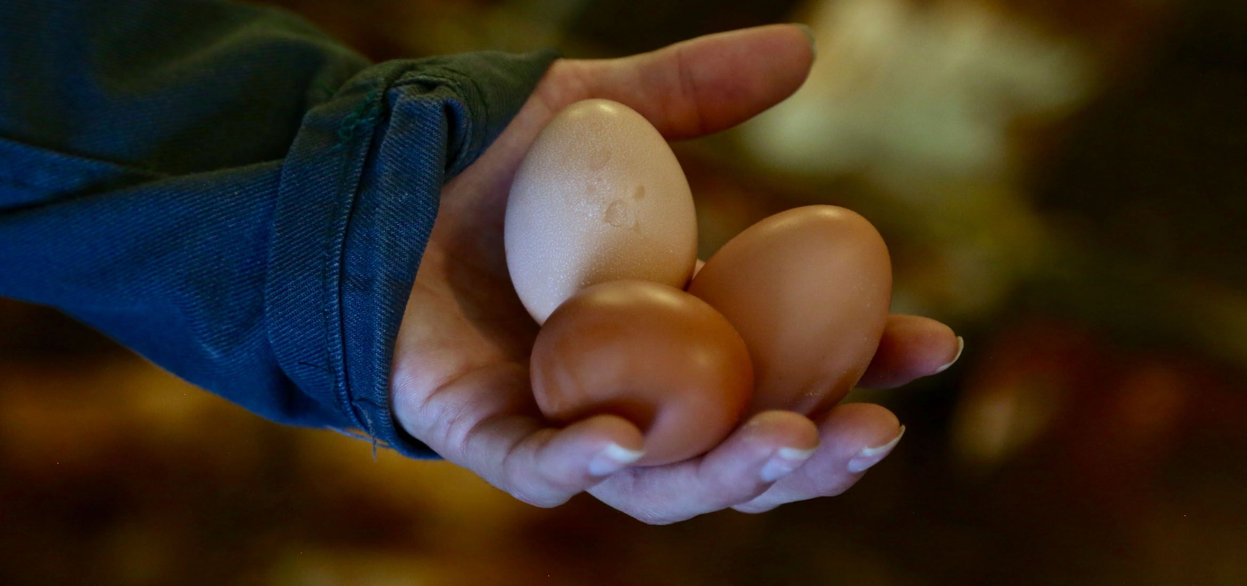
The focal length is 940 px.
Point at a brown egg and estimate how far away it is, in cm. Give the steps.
Location: (644, 365)
Edges: (539, 335), (748, 396)
Apparent size = √((748 - 539)² + (396 - 335)²) = 218 px
Physical size ≈ 4.4 cm
Depth = focal length × physical size / apparent size = 940 × 4.4 / 218 = 19.0 cm
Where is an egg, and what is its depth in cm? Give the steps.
Location: (596, 207)
Edges: (524, 304), (656, 130)
Apparent size = √((656 - 524)² + (304 - 130)²) = 218 px
Physical size ≈ 5.5 cm
Depth = focal length × physical size / apparent size = 940 × 5.5 / 218 = 23.7 cm
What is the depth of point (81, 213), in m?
0.244
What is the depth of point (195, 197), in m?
0.240
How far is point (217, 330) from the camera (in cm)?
24.2
